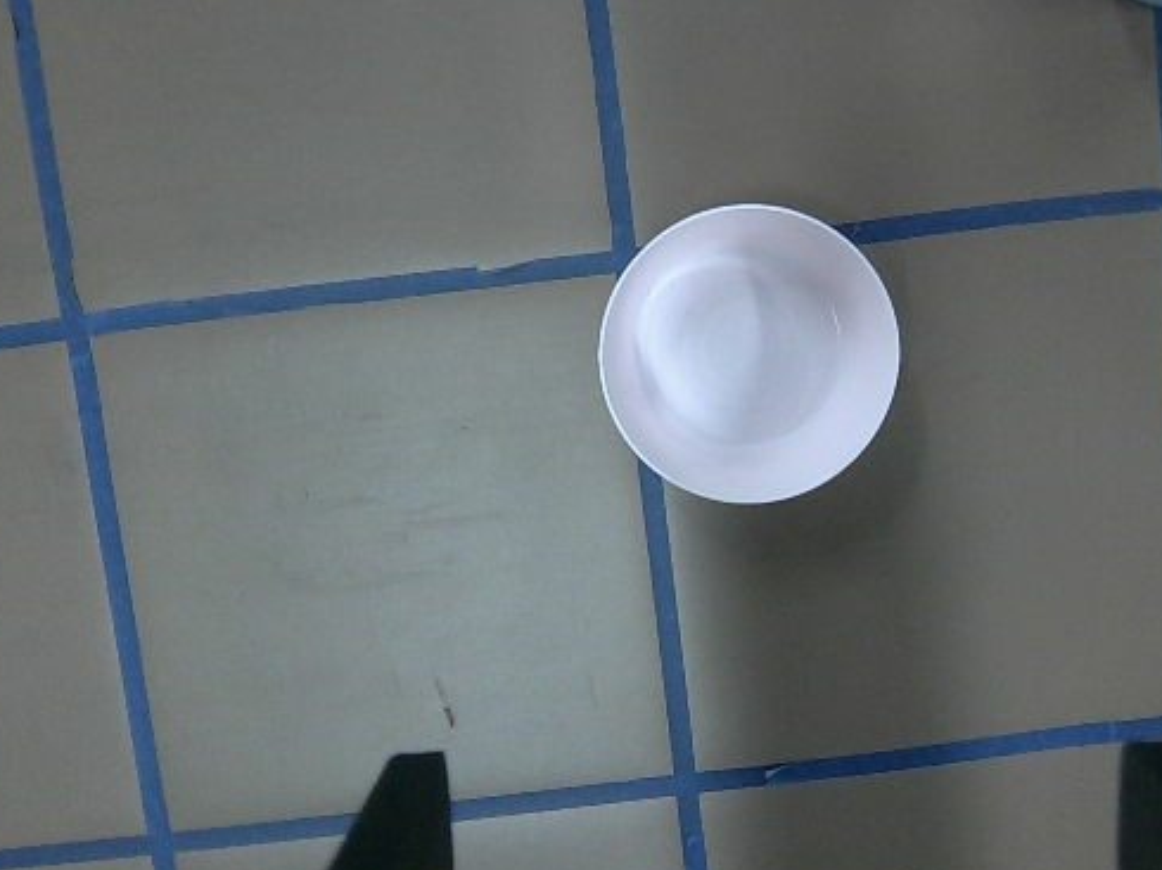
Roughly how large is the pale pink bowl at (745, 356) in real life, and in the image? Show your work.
Physical size ≈ 12.1 cm
Opposite edges: (598, 354), (899, 354)
Size in pixels = 899 − 598 = 301 px
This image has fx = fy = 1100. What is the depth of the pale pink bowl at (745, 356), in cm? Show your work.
Distance = focal length × physical size ÷ size in pixels = 1100 × 12.1 ÷ 301 = 44.2 cm
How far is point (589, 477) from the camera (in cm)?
48.7
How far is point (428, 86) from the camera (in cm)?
46.8
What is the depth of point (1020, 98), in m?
0.472
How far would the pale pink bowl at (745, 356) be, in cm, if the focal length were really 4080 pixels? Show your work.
Distance = focal length × physical size ÷ size in pixels = 4080 × 12.1 ÷ 301 = 164.0 cm
